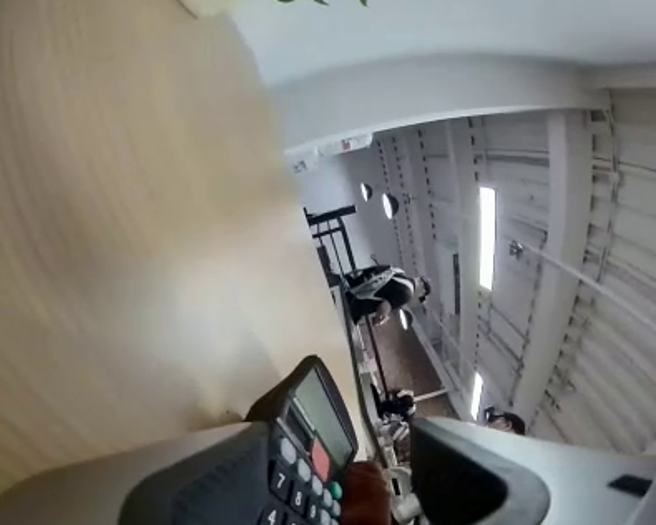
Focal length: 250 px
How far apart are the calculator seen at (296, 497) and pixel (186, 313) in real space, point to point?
Best guess: 0.110 m.
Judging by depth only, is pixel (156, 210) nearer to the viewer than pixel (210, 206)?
Yep.
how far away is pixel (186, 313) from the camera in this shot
Estimated at 0.113 m.
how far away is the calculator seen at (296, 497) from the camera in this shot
Roughly 0.092 m from the viewpoint.
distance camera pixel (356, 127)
Around 1.127 m.
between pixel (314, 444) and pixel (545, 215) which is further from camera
Pixel (545, 215) is the farther one.
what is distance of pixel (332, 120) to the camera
About 1.103 m.
